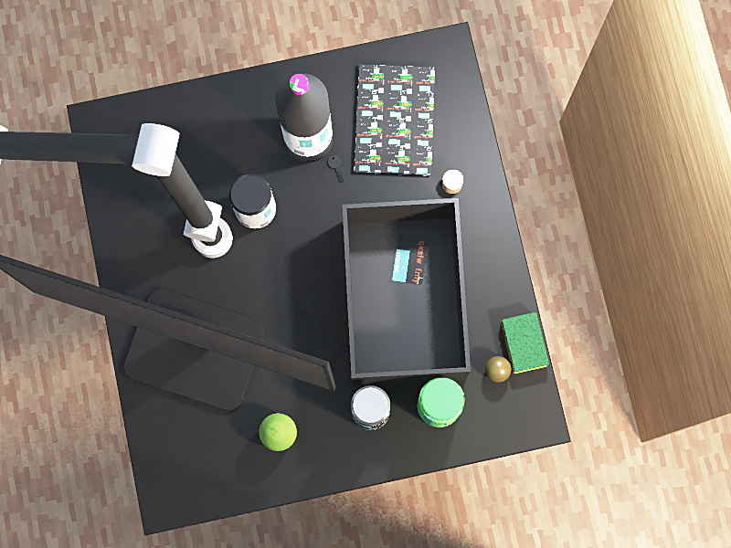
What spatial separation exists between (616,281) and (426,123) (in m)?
0.843

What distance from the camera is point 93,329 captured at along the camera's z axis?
321.2cm

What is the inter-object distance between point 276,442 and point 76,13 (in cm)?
157.8

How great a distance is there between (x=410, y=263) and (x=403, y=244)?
0.123 feet

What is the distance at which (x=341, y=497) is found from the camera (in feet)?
10.270

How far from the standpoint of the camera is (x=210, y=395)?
2.318 m

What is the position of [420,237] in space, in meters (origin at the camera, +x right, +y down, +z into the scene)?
(0.100, -0.067, 2.376)

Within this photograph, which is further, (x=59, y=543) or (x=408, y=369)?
(x=59, y=543)

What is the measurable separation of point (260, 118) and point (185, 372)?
1.595 feet

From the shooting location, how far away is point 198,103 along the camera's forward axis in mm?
2431

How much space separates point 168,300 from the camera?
7.712ft

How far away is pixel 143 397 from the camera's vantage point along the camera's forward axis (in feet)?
7.638

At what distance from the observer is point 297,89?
210.9 centimetres

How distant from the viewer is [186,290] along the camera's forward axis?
2364mm

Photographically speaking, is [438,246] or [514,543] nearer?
[438,246]

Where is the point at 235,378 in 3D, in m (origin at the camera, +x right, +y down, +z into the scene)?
(-0.229, 0.184, 2.323)
